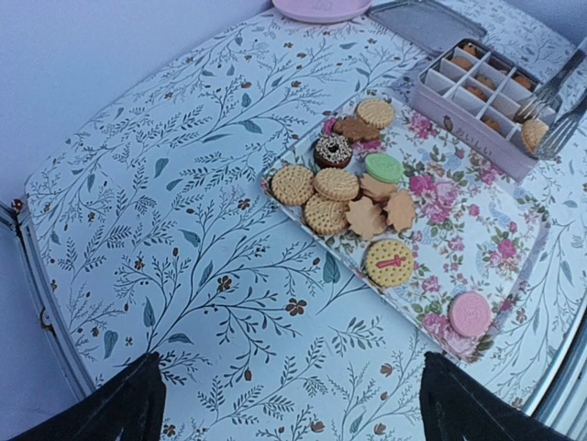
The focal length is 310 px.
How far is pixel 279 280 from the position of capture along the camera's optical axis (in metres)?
0.301

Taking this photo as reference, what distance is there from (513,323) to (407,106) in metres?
0.300

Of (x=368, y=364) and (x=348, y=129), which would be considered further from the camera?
(x=348, y=129)

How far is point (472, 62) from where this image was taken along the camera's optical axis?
366 millimetres

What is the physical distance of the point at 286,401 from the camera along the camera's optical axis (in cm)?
25.0

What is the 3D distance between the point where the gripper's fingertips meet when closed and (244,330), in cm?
20.2

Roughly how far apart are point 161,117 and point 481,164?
0.441m

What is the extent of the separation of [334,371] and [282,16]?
1.941ft

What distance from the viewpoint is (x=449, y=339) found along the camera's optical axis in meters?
0.254

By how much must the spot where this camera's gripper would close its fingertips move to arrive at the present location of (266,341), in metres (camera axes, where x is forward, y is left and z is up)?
(0.183, 0.023, -0.065)

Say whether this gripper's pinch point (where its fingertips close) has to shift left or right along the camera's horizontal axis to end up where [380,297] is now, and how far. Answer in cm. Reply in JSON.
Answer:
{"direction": "right", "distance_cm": 8.5}

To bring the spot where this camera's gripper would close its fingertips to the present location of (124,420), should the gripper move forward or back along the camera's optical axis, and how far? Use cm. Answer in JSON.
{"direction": "back", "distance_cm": 2.7}

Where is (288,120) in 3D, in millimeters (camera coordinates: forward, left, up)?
(391, 3, 123)

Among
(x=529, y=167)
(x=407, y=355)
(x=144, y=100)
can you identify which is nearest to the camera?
(x=407, y=355)

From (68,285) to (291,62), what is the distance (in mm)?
447

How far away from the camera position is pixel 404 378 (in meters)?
0.247

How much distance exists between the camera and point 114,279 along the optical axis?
1.038 ft

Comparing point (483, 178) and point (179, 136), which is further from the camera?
point (179, 136)

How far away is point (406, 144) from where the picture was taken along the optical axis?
0.356m

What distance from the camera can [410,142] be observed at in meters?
0.356

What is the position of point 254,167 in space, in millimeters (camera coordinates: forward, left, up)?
(363, 43, 57)

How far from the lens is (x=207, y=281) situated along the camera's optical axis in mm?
308

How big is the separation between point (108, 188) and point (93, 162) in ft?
0.234

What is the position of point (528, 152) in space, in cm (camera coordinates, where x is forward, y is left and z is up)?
(27.6, -26.7, 7.1)

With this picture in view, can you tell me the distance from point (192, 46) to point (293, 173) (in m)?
0.367

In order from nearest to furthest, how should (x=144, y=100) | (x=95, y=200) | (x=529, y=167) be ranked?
1. (x=529, y=167)
2. (x=95, y=200)
3. (x=144, y=100)

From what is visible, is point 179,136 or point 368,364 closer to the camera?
point 368,364
